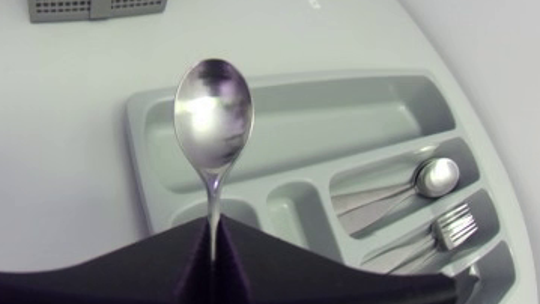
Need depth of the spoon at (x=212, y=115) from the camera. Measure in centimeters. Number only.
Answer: 10.9
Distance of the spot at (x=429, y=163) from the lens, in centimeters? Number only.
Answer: 36.6
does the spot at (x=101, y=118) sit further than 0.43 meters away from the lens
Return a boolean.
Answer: false
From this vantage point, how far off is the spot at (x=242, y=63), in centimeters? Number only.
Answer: 33.8
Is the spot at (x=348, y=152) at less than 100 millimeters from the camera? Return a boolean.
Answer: false
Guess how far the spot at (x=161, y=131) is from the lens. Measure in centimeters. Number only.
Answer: 25.8
